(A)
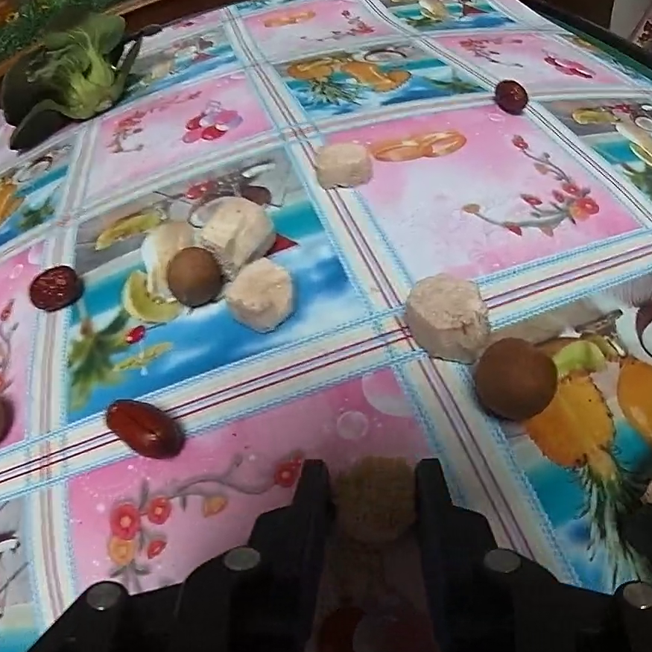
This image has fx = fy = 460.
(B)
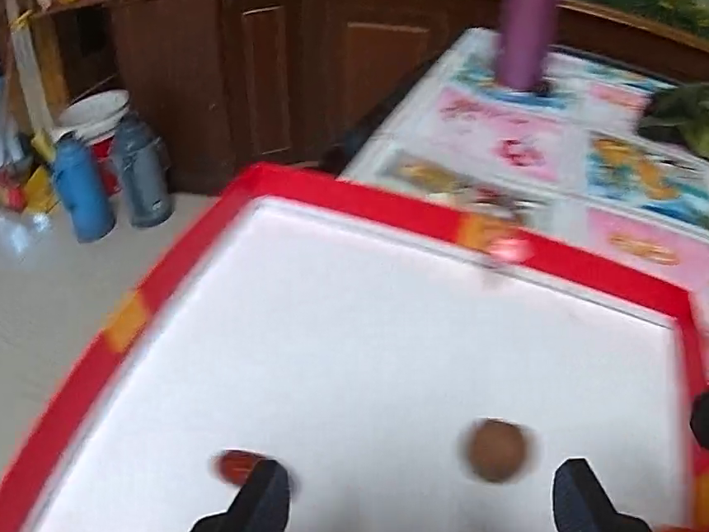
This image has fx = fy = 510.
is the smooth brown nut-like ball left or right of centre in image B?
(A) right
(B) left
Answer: (A)
